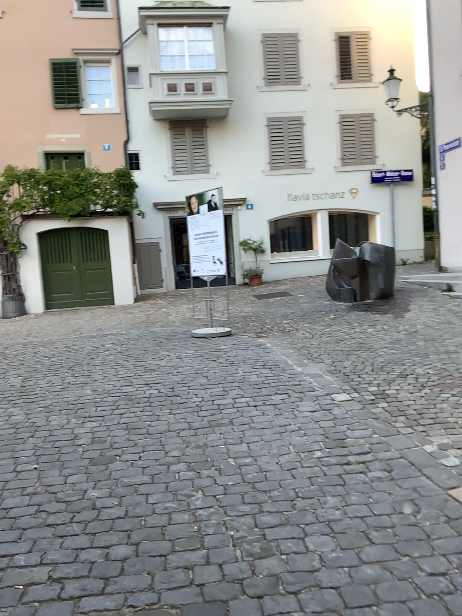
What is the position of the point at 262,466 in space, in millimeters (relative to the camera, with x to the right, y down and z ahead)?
(199, 1021, 3148)

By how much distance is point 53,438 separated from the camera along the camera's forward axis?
3.81 metres

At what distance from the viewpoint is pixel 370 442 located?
11.2 feet

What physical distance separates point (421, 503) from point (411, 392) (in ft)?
6.04

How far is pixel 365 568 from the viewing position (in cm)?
212

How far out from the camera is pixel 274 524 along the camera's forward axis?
2.48m

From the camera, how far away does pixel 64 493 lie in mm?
2926

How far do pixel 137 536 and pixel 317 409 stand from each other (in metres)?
2.10

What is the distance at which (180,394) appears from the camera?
4.77m

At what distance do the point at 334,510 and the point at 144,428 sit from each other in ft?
5.91

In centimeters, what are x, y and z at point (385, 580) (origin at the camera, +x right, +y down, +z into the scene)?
(62, 111, 204)

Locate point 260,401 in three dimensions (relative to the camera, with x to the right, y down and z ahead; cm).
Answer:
(26, 88, 445)

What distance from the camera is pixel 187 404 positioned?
14.7 ft

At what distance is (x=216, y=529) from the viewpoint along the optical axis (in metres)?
2.46

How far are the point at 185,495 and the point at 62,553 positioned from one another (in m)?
0.71

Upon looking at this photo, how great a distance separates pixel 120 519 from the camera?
260 centimetres
